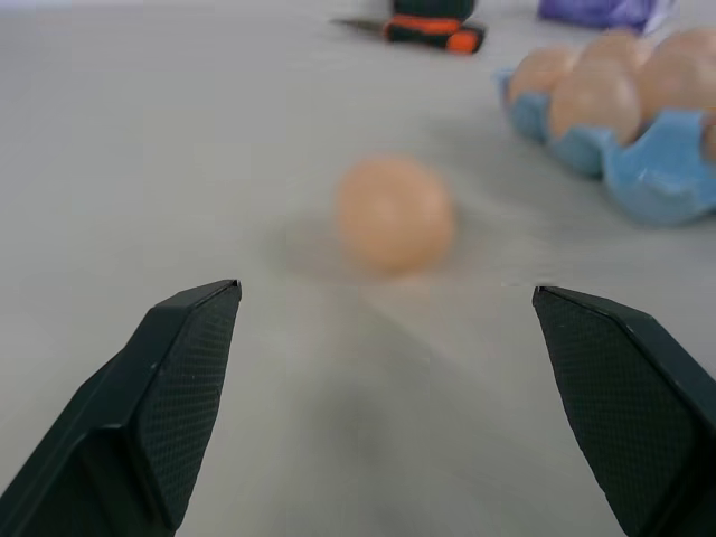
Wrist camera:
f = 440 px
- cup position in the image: Can't see any cup.
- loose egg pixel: (394, 213)
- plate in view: No.
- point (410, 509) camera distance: 9.6 centimeters.
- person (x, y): No person in view.
